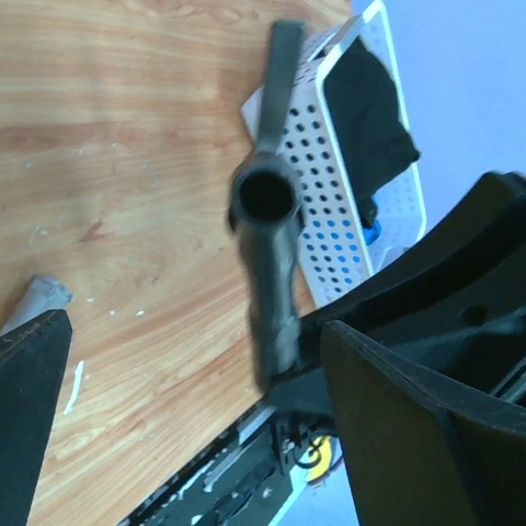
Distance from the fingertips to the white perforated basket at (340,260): 0.372 meters.
